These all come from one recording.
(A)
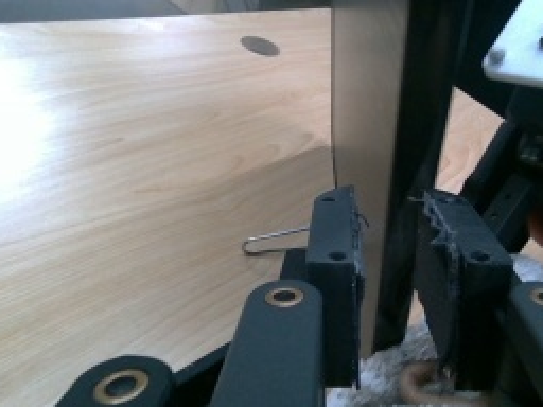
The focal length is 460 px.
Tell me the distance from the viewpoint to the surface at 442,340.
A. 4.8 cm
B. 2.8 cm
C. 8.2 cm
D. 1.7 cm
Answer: C
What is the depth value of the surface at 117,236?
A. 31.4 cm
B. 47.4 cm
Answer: A
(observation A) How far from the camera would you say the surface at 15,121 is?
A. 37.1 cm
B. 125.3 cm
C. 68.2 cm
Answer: A
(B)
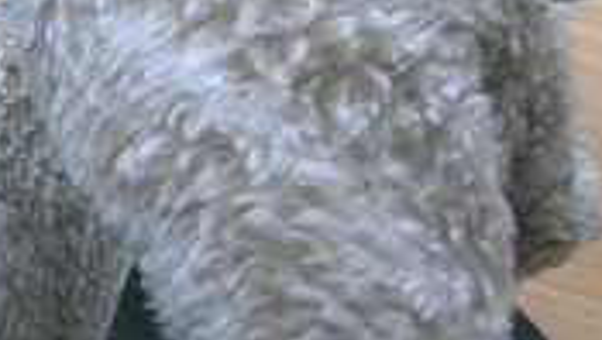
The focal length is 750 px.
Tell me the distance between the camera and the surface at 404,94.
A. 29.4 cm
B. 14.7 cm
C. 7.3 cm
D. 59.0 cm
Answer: C
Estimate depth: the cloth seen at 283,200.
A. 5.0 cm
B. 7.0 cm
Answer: B
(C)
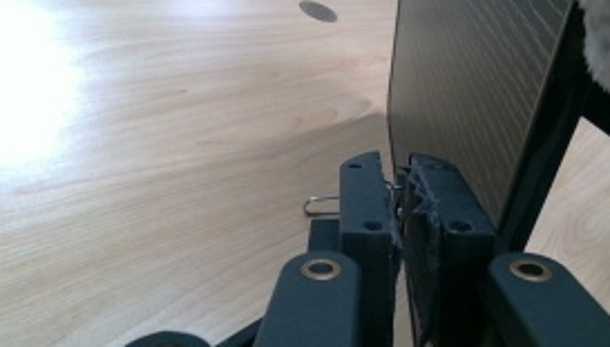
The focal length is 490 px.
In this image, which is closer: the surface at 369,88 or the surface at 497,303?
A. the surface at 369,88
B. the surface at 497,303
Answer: B
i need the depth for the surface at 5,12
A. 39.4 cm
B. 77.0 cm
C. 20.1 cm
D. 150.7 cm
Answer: A
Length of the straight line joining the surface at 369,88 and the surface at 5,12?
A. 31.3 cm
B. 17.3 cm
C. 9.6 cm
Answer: A
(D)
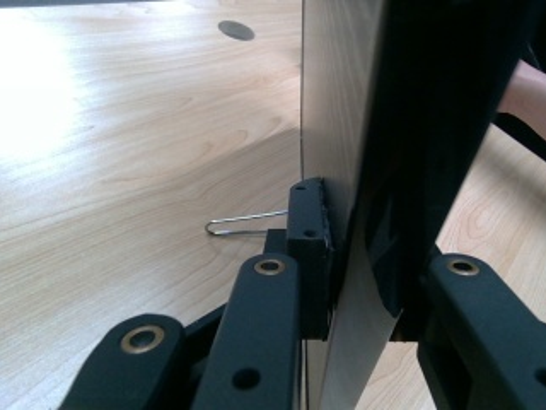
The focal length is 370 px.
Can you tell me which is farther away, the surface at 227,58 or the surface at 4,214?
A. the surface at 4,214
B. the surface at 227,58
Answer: B
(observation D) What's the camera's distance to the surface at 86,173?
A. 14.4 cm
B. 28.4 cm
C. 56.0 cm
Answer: B
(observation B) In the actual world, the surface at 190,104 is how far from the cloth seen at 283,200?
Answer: 1.4 cm.
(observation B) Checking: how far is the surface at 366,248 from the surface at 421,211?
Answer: 0.6 cm.
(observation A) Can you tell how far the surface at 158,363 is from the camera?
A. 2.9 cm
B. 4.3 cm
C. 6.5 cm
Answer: C
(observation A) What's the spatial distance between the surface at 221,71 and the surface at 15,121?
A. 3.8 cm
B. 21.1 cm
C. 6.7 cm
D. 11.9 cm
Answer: B
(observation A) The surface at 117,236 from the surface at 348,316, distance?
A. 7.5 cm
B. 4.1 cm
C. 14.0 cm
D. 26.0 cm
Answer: D
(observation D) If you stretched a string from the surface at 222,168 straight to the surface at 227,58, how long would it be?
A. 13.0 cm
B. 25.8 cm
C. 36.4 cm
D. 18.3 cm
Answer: D
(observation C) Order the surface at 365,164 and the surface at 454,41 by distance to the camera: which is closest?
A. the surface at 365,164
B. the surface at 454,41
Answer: A
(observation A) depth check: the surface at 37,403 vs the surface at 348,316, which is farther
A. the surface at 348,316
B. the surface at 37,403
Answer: B
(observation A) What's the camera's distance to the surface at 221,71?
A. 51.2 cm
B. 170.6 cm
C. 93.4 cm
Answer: A
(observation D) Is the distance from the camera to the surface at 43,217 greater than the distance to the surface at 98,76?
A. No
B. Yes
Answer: A
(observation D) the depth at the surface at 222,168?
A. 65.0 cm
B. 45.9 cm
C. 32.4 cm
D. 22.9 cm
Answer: C
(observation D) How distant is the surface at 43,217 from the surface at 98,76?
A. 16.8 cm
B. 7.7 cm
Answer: A
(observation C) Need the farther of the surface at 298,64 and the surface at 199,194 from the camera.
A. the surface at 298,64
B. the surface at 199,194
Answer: A
